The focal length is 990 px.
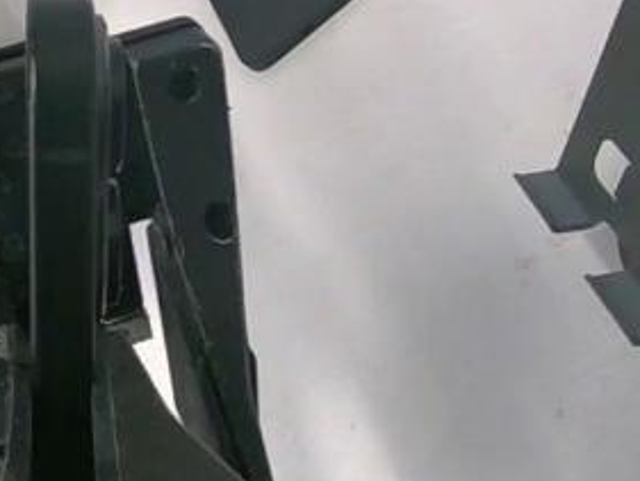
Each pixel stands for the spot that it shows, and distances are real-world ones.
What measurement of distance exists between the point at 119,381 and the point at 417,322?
0.286 metres

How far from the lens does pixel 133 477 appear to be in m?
0.085

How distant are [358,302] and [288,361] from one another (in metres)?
0.038

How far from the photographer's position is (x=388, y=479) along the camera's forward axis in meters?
0.371

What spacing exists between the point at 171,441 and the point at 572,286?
0.940 ft

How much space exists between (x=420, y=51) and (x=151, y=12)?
18.9cm

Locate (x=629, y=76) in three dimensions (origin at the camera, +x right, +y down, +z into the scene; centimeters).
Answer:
(8.1, -4.5, 29.4)

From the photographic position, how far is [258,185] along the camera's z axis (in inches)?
18.14

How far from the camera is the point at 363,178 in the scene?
0.430 metres

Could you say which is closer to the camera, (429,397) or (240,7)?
(429,397)

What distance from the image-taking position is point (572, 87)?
39.5 centimetres

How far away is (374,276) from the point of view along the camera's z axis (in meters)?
0.409

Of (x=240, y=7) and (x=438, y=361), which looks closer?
(x=438, y=361)

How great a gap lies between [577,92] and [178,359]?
21.7 centimetres

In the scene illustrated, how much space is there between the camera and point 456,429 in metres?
0.366

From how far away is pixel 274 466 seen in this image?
398 mm

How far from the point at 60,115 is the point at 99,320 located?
25mm

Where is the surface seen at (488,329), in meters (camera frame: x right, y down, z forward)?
(0.057, 0.031, 0.374)

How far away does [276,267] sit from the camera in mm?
437

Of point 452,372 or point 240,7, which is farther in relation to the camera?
point 240,7

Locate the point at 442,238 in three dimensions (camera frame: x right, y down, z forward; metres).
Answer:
(0.044, -0.001, 0.399)
